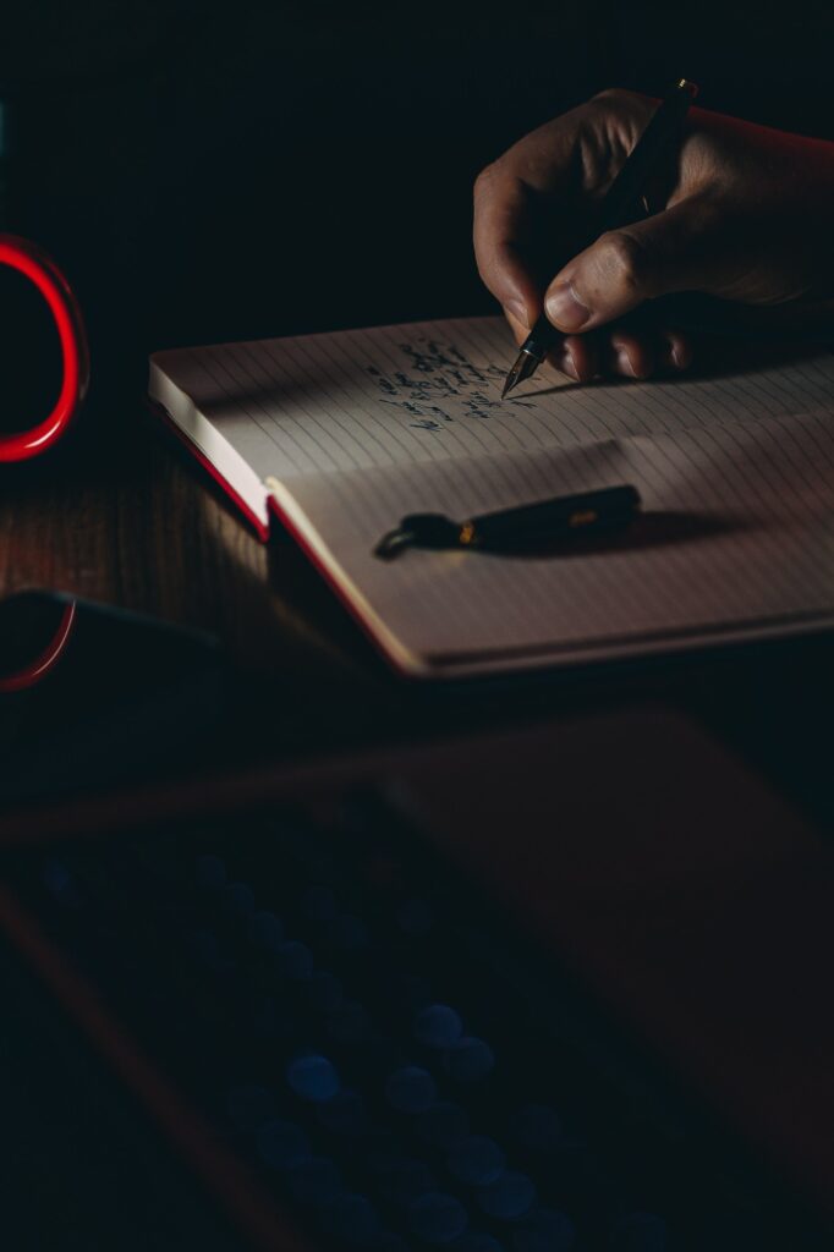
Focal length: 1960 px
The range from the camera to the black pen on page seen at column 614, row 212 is 56.6cm.
